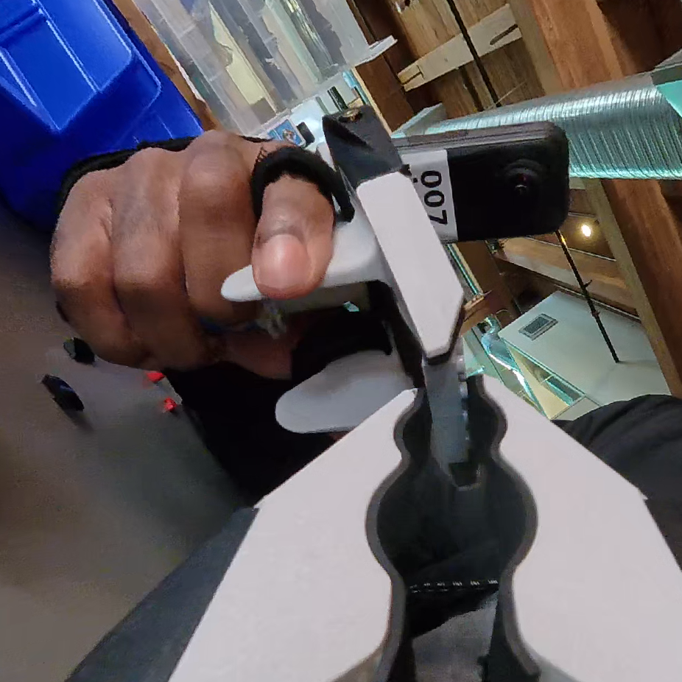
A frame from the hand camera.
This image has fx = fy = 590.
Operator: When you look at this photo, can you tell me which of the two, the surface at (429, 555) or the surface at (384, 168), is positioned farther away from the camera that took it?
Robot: The surface at (429, 555).
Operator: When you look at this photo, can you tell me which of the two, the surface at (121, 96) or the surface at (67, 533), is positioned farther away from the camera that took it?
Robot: The surface at (121, 96).
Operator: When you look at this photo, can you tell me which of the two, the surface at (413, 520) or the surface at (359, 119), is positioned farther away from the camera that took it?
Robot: The surface at (413, 520).
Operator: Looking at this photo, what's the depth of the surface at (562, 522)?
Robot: ~82 mm.
